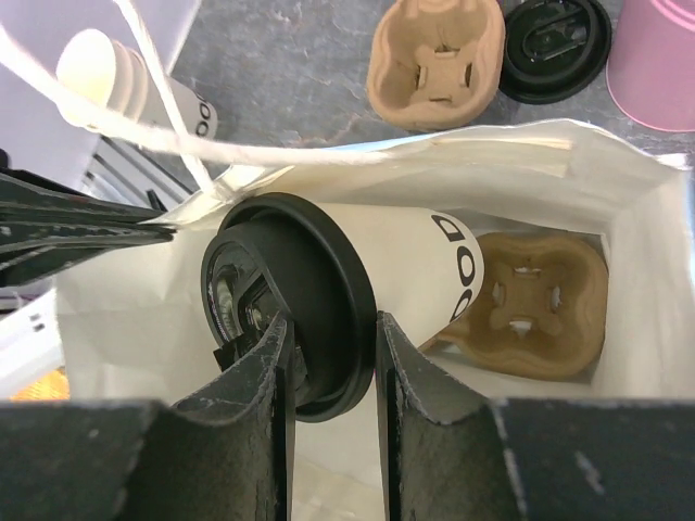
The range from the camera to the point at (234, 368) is 9.4 centimetres.
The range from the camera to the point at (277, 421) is 7.6 centimetres.
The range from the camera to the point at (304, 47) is 45.1 centimetres.
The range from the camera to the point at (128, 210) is 16.2 centimetres.
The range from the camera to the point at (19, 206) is 14.1 centimetres.
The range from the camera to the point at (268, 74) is 47.2 centimetres.
